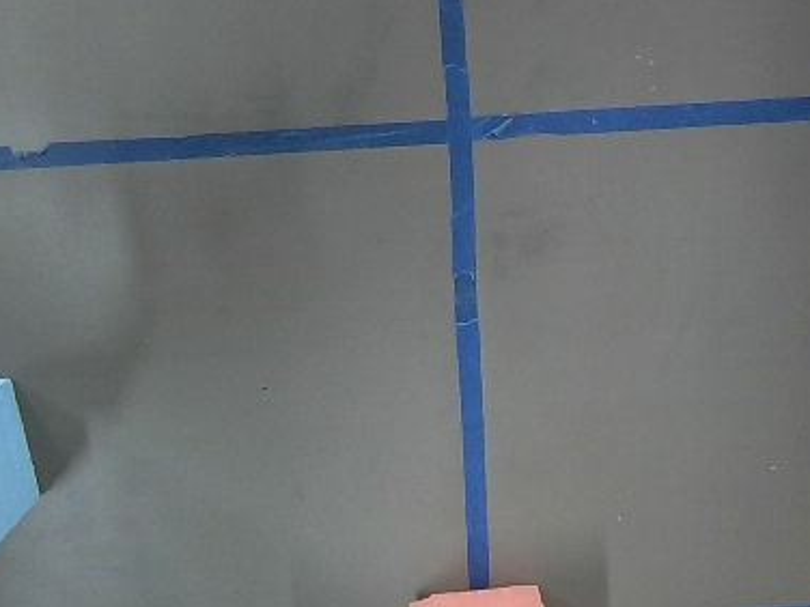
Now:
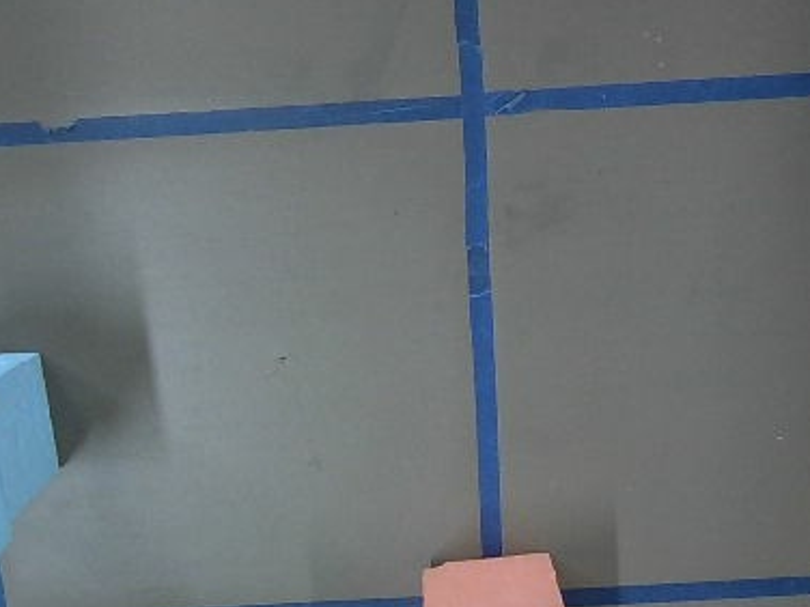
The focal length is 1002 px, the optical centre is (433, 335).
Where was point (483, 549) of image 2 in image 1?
[470, 582]
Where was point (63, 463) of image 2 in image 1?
[42, 495]
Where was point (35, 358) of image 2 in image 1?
[7, 384]
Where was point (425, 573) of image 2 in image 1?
[411, 606]
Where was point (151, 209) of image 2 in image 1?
[127, 236]
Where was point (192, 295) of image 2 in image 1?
[170, 324]
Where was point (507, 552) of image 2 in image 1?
[494, 584]
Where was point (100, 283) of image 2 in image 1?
[74, 311]
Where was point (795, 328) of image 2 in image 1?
[790, 357]
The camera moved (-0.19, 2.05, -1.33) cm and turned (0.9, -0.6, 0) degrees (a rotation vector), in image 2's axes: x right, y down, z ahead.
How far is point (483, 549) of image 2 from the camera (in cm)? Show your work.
Match in image 1: (470, 582)
Lens distortion: small
Corrected for the turn = (470, 582) rotated by (-0.9, 0.6, 0) degrees = (481, 599)
Disparity in y = 599 - 549 = 50 px
Pixels from centre = 599 - 335 = 264 px
Depth = (focal length · move down - pixels from centre · move ahead) / disparity = (1002 · 2.05 - 264 · (-1.33)) / 50 = (2054.1 - (-351.12)) / 50 = 2405.22 / 50 = 48.1 cm
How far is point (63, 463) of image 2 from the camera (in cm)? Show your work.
Match in image 1: (42, 495)
Lens distortion: small
Corrected for the turn = (42, 495) rotated by (-0.9, 0.6, 0) degrees = (53, 511)
Disparity in y = 511 - 463 = 48 px
Pixels from centre = 511 - 335 = 176 px
Depth = (focal length · move down - pixels from centre · move ahead) / disparity = (1002 · 2.05 - 176 · (-1.33)) / 48 = (2054.1 - (-234.08)) / 48 = 2288.18 / 48 = 47.7 cm
